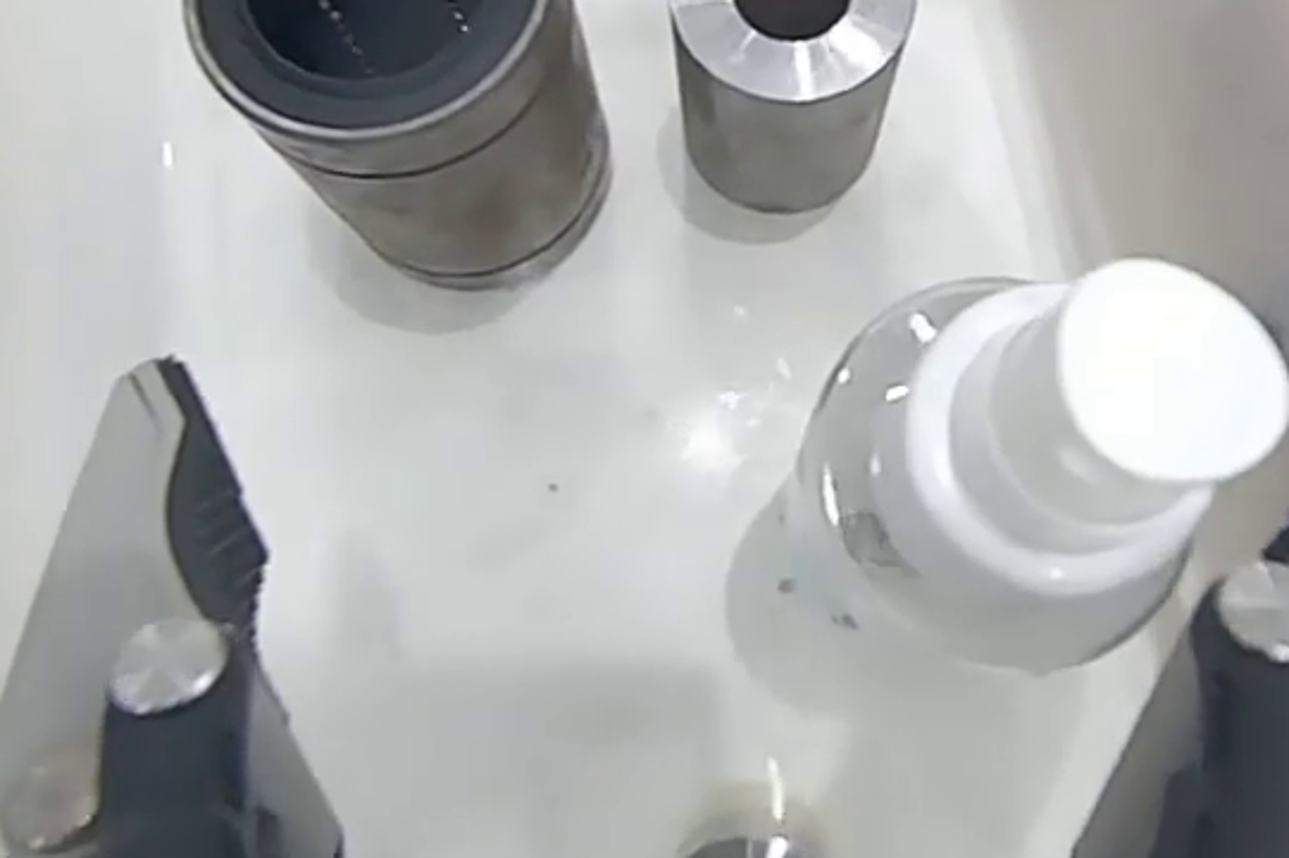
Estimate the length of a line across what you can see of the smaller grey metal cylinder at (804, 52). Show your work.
Actual size ≈ 3.5 cm
Edges: (670, 12), (894, 79)
Apparent size = √((894 − 670)² + (79 − 12)²) = 234 px
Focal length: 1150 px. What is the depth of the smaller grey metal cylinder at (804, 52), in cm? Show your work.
Depth = focal length × actual size ÷ apparent size = 1150 × 3.5 ÷ 234 = 17.2 cm
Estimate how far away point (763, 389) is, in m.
0.211
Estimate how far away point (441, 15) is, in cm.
19.1
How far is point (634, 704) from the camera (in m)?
0.196
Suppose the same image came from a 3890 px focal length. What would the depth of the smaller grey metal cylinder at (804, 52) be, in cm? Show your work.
Depth = focal length × actual size ÷ apparent size = 3890 × 3.5 ÷ 234 = 58.2 cm
